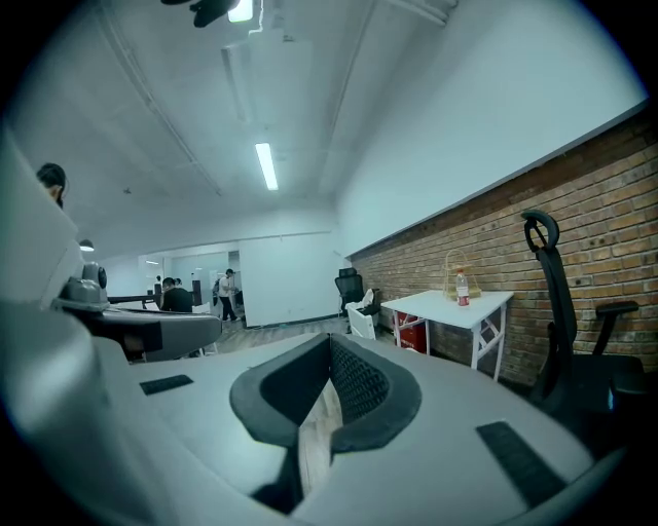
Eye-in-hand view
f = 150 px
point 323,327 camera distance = 300 centimetres
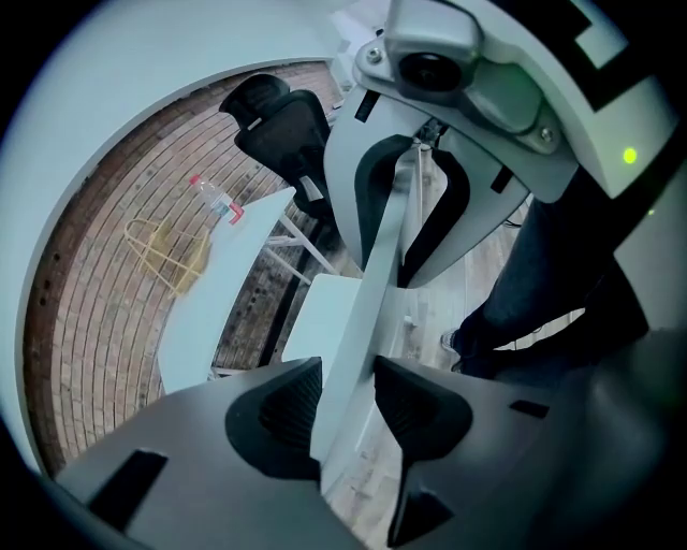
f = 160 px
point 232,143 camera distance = 67 centimetres
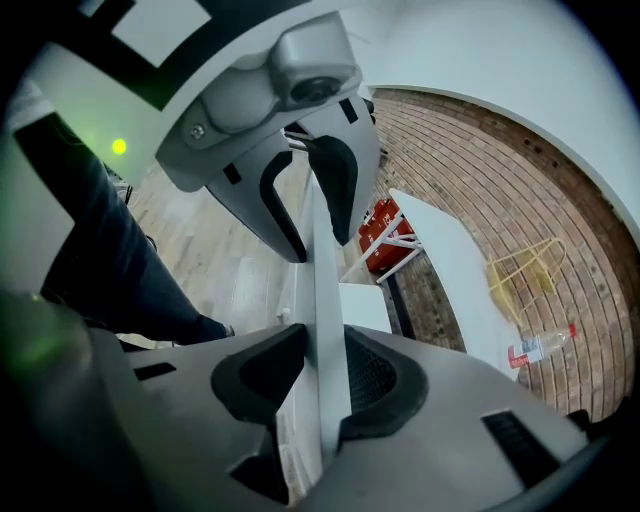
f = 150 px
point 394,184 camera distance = 125 centimetres
